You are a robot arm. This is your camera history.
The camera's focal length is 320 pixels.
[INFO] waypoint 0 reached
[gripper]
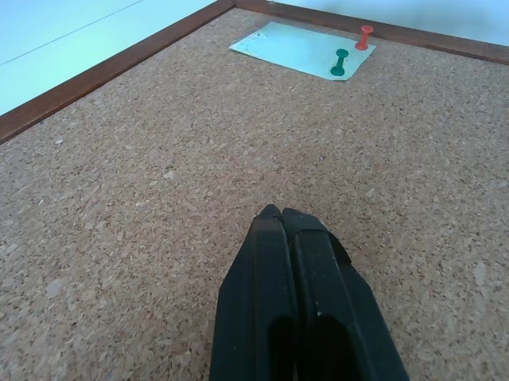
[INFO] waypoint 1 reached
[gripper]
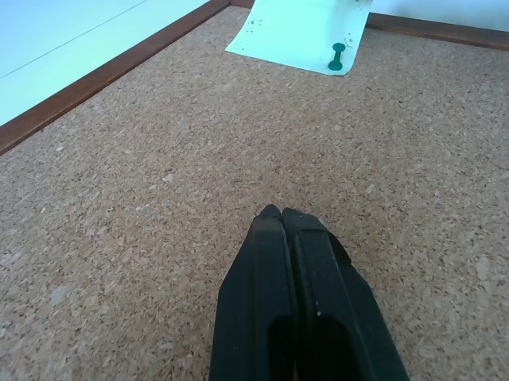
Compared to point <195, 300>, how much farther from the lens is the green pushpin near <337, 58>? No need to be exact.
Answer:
By about 7 centimetres.
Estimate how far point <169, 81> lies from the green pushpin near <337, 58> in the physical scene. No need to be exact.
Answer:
~9 centimetres
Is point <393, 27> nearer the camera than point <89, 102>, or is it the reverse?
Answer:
point <89, 102>
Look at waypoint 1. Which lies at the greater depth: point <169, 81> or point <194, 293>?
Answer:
point <169, 81>
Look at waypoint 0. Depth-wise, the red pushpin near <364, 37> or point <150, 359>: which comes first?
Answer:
Point <150, 359> is in front.
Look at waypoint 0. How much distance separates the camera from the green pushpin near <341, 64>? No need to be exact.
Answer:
Around 17 centimetres.
